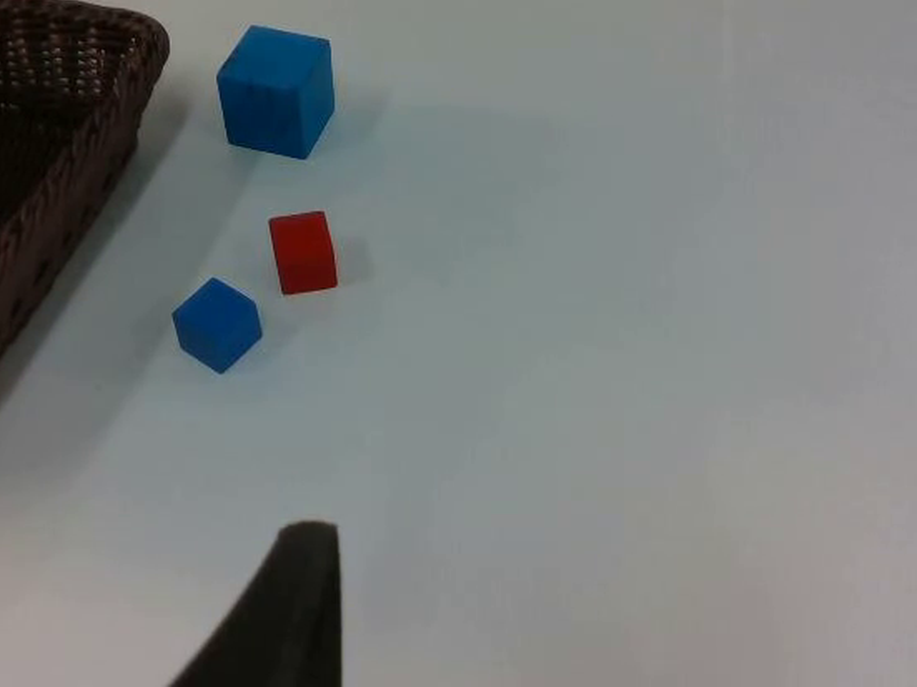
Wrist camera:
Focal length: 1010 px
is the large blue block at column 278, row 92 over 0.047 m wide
Yes.

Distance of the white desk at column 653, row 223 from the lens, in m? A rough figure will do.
0.55 m.

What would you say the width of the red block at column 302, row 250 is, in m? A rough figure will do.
0.03 m

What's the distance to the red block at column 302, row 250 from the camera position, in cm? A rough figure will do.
The red block at column 302, row 250 sits about 51 cm away.

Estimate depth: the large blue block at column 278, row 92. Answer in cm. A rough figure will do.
Looks like 56 cm.

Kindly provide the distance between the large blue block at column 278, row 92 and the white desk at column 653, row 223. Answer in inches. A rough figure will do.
roughly 9 in

